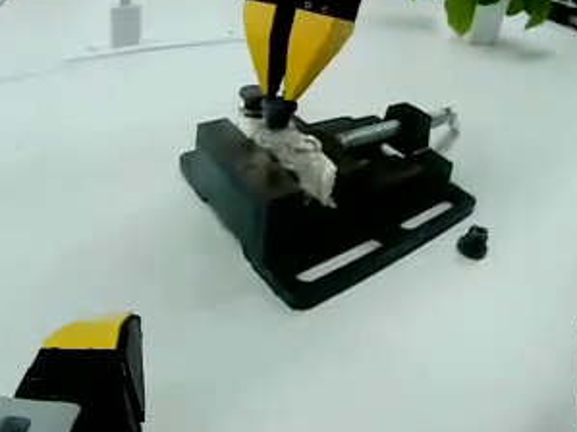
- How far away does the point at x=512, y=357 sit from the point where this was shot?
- roughly 16.2 cm
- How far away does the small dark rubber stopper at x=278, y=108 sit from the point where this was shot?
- roughly 19.2 cm
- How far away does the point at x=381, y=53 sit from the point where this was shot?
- roughly 52.4 cm
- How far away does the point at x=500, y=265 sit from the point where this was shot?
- roughly 21.3 cm
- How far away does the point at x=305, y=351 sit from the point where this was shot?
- roughly 16.6 cm
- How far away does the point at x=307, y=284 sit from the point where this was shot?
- roughly 18.7 cm
